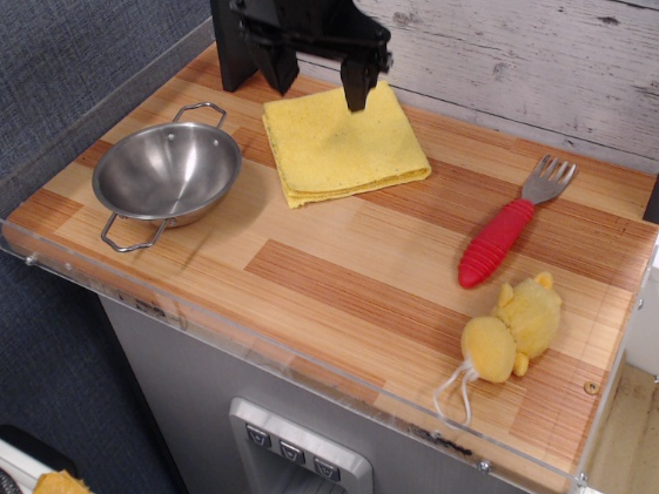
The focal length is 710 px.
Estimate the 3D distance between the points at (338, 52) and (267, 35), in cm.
4.7
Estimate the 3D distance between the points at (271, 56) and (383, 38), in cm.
8.1
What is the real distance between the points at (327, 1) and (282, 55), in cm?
6.9
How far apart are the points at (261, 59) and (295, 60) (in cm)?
3.5
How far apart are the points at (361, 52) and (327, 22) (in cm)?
2.6
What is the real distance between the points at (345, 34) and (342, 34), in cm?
0.2
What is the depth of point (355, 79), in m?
0.43
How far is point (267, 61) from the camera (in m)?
0.45
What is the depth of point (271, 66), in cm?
45.7
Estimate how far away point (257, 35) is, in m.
0.44
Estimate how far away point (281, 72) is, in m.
0.47
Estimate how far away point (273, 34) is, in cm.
44.3
